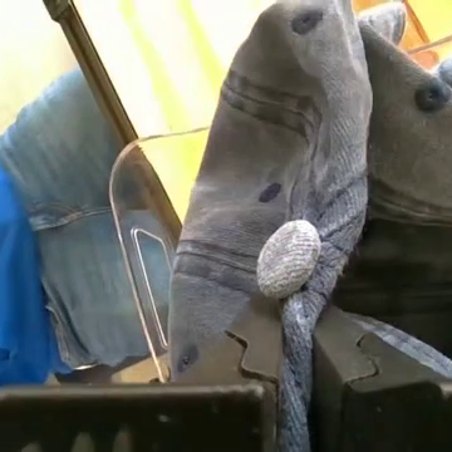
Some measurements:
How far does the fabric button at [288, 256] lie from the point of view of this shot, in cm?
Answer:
Around 9.0 centimetres
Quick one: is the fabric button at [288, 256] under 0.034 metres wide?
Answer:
Yes
